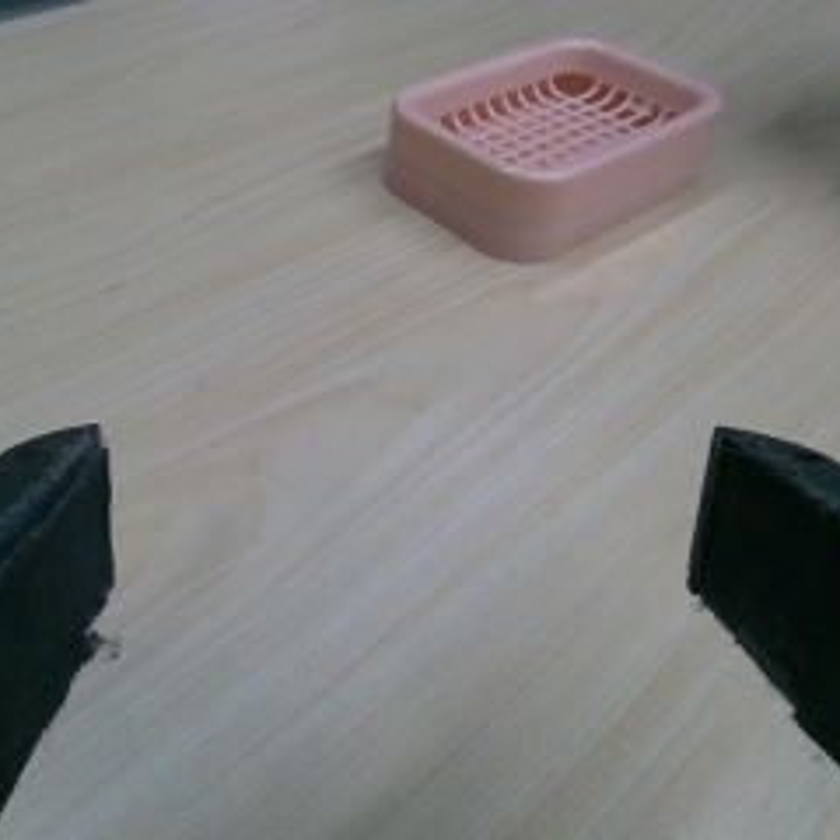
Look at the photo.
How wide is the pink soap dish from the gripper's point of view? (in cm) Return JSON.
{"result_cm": 13.1}
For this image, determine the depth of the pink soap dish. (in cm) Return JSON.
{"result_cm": 30.1}
